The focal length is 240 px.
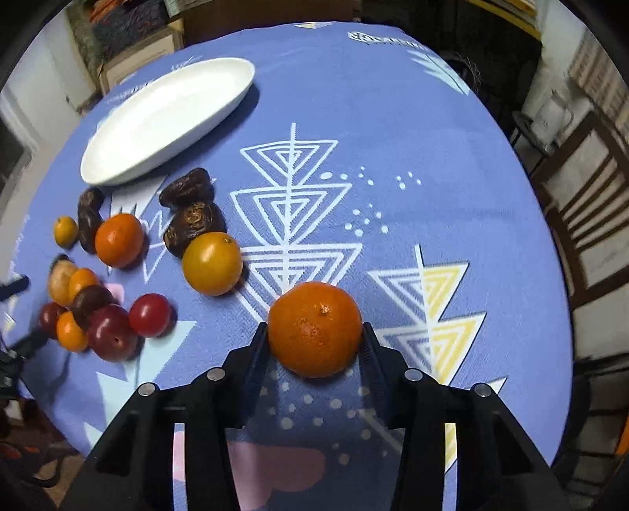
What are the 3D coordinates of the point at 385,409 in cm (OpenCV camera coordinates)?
(2.2, 4.4, 6.5)

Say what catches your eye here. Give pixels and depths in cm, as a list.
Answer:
- white plate (118, 173): 15.2 cm
- blue-clothed worktop (393, 118): 20.0 cm
- orange mandarin (315, 328): 9.6 cm

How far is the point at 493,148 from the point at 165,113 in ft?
1.321

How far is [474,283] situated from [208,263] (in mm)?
164

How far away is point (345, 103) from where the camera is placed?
0.212m

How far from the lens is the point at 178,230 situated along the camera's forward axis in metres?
0.143

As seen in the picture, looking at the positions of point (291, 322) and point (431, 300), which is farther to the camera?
point (431, 300)

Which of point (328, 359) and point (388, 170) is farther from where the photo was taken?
point (388, 170)

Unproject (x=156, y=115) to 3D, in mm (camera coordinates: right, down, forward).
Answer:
(-224, -214, 233)

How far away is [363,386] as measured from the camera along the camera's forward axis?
0.120 meters

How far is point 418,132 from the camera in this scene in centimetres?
19.1

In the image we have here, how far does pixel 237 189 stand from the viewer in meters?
0.177

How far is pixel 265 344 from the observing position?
0.339 feet

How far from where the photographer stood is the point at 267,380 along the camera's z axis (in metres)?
0.125

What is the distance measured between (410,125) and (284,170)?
13.3cm

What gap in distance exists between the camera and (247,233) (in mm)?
162

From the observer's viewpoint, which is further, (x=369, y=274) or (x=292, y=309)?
(x=369, y=274)

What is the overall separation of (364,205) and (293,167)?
0.215ft
